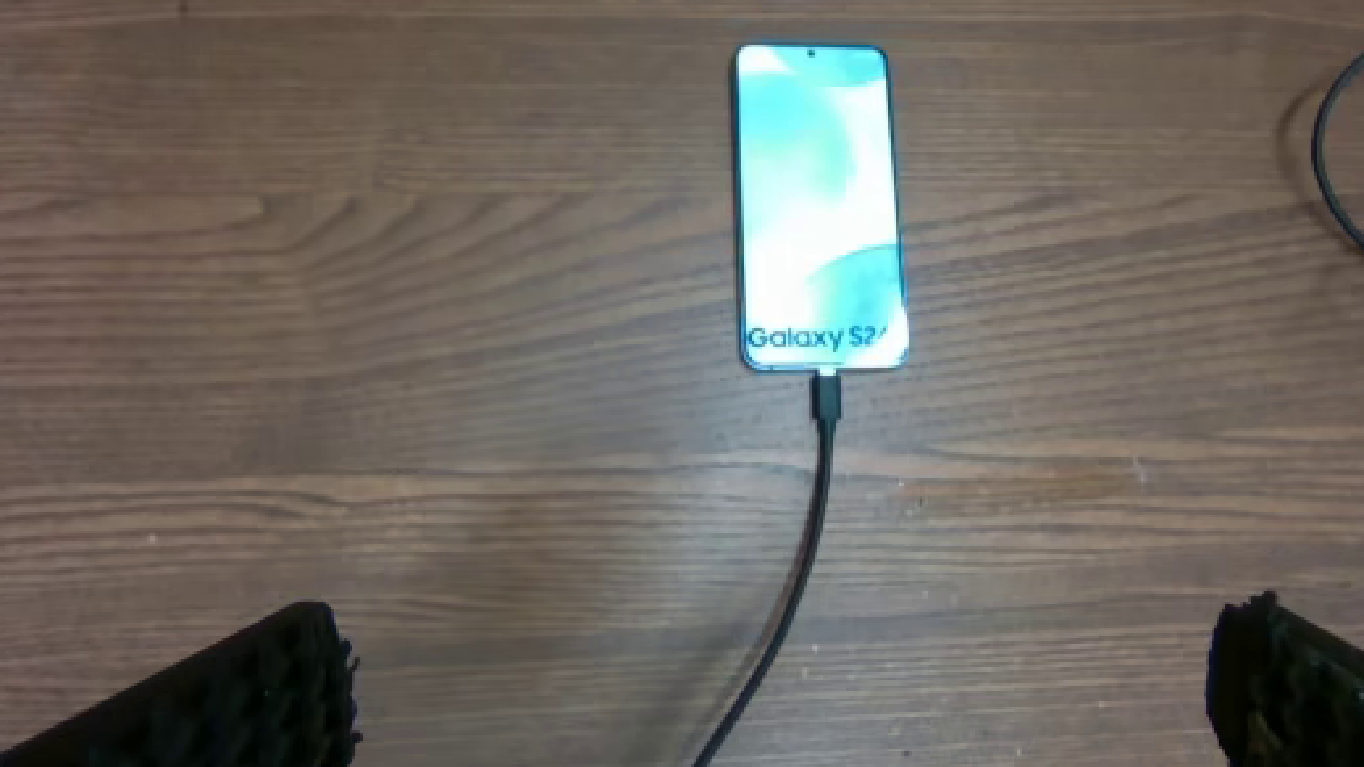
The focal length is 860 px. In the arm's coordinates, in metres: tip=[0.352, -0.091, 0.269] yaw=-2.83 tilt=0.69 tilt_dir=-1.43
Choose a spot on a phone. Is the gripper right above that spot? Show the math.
Phone: at (823, 292)
Going straight down, the gripper lands at: (670, 572)
Gap right in the image ≈ 0.065 m
Gap up in the image ≈ 0.123 m
Image right, in the arm's axes = (cos(yaw), sin(yaw)) = (cos(-2.83), sin(-2.83)) = (-0.952, -0.307)
Image up, in the arm's axes = (-sin(yaw), cos(yaw)) = (0.307, -0.952)
Move = gap right × image right + gap up × image up = 0.065 × (-0.952, -0.307) + 0.123 × (0.307, -0.952) = (-0.024, -0.137) m
Goal = tip + move = (0.352, -0.091) + (-0.024, -0.137) = (0.328, -0.228) m
Distance to move = √((-0.024)² + (-0.137)²) = 0.139 m
Lined up (within 0.02 m)? 0.139 ≥ 0.02, so no
